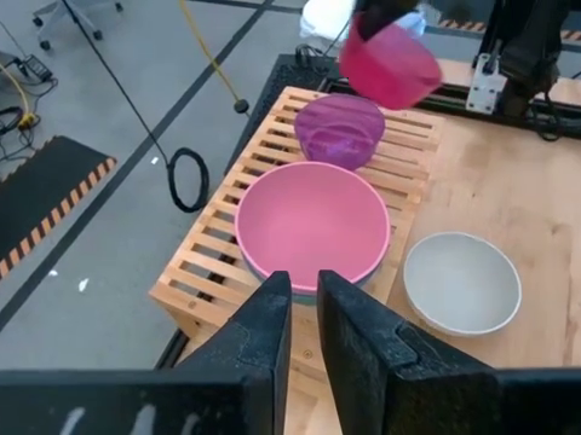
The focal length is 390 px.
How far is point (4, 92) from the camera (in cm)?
246.4
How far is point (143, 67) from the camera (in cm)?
254.6
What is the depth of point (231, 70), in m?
2.42
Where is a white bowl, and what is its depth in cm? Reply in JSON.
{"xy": [460, 276], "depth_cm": 57.8}
